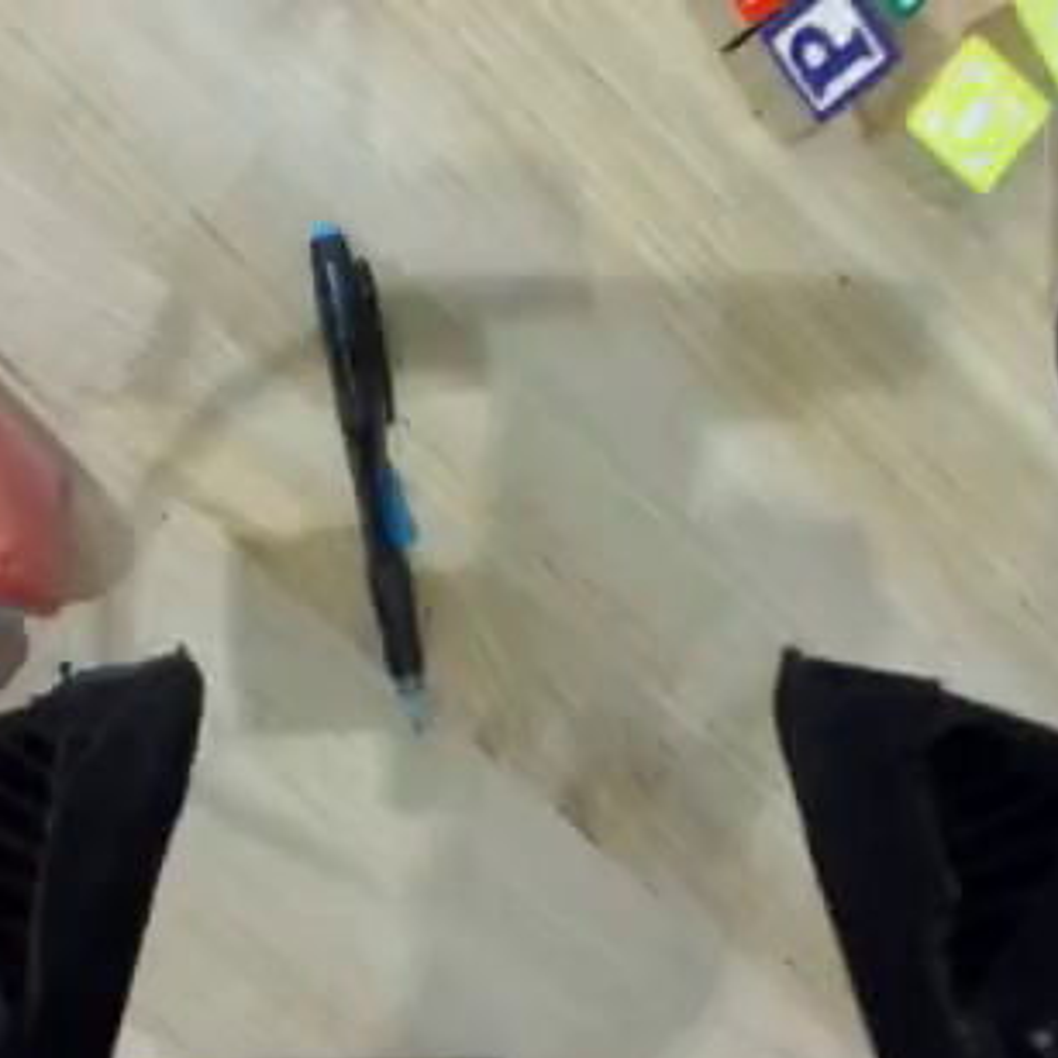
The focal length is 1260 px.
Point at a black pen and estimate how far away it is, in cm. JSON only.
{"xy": [346, 294], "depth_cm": 34.8}
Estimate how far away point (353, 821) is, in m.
0.386
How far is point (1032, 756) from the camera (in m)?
0.143
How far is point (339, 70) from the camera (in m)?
0.346
